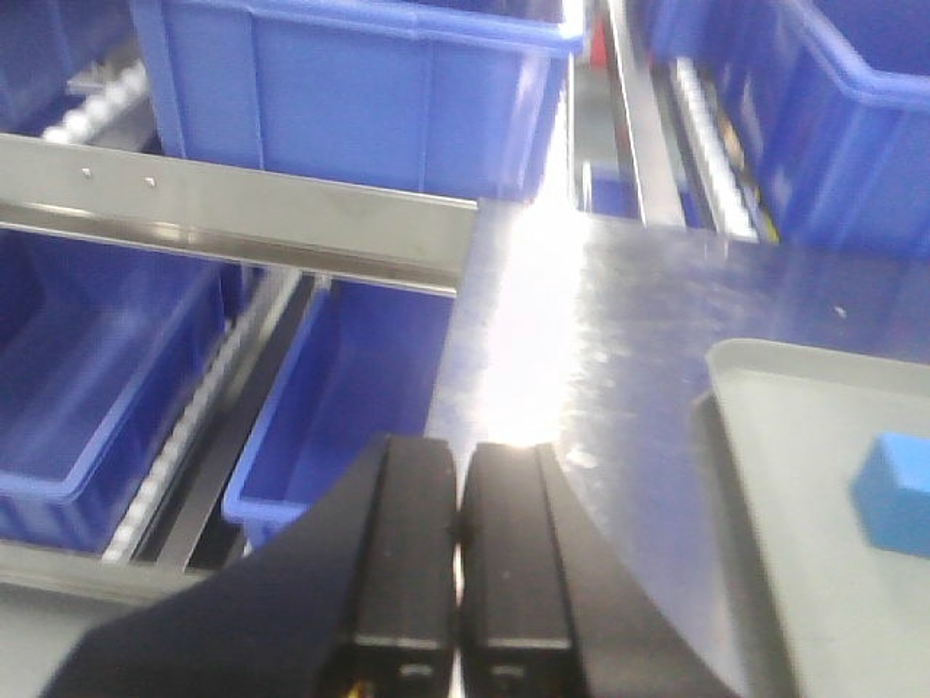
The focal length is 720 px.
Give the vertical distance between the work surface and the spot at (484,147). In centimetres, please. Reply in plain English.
It's 4.5 centimeters up.

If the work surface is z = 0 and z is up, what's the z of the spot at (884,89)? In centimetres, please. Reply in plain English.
Its height is 12.3 centimeters.

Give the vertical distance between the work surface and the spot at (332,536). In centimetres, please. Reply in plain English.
Its height is 16.5 centimeters.

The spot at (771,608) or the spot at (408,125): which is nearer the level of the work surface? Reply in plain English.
The spot at (771,608) is lower.

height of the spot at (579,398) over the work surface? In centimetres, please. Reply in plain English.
Its height is 0.0 centimeters.

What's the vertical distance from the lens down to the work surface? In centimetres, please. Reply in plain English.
The camera is at 23.4 centimeters.

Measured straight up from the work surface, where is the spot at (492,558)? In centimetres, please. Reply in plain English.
Its height is 16.3 centimeters.

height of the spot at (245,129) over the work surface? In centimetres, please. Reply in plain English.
Its height is 3.1 centimeters.

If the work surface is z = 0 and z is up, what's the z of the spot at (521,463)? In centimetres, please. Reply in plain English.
Its height is 15.6 centimeters.

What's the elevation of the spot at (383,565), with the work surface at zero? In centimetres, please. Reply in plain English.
Its height is 16.3 centimeters.

